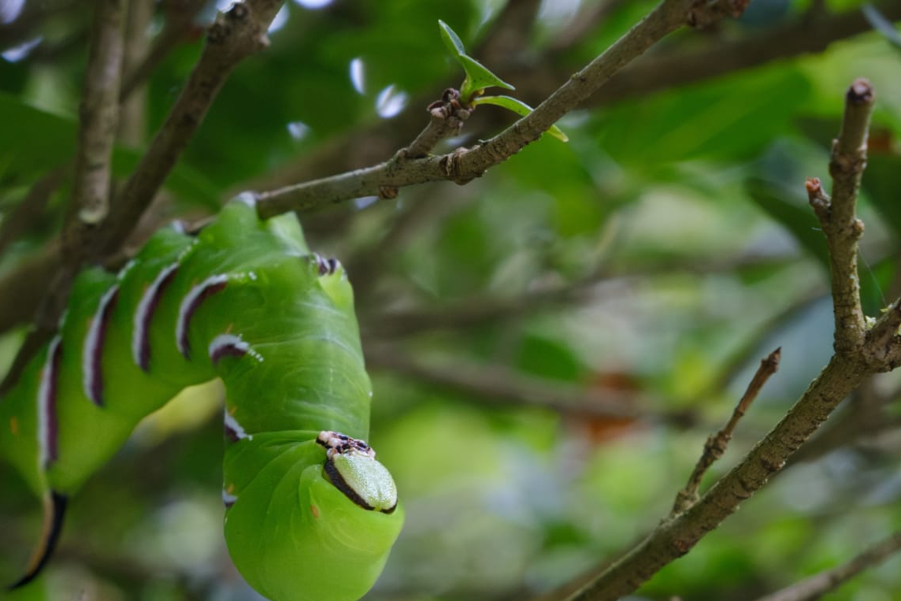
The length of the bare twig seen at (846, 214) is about 26 mm.
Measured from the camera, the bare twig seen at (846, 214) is 152 mm away.
